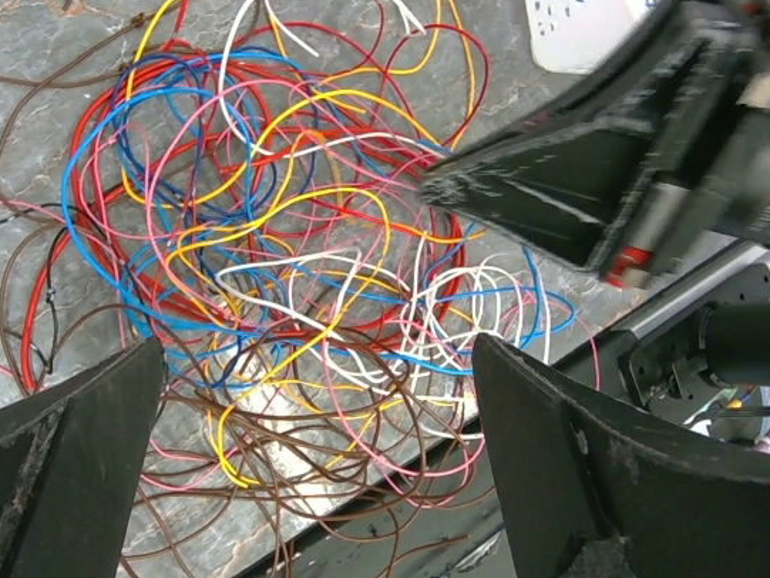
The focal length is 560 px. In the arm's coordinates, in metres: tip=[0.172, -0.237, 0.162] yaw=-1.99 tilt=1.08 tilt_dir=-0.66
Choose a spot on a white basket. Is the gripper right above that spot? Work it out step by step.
White basket: at (585, 23)
Spot straight below the gripper: (201, 359)
Error right in the picture ≈ 0.212 m
Error up in the picture ≈ 0.200 m
Picture right, in the arm's axes = (cos(yaw), sin(yaw)) = (cos(-1.99), sin(-1.99)) = (-0.407, -0.913)
Picture up, in the arm's axes = (-sin(yaw), cos(yaw)) = (0.913, -0.407)
Move = error right × picture right + error up × picture up = 0.212 × (-0.407, -0.913) + 0.200 × (0.913, -0.407) = (0.096, -0.275) m
New position = tip + move = (0.172, -0.237) + (0.096, -0.275) = (0.268, -0.512) m
Length of the move = √(0.096² + (-0.275)²) = 0.291 m
Lined up (within 0.02 m)? 0.291 ≥ 0.02, so no
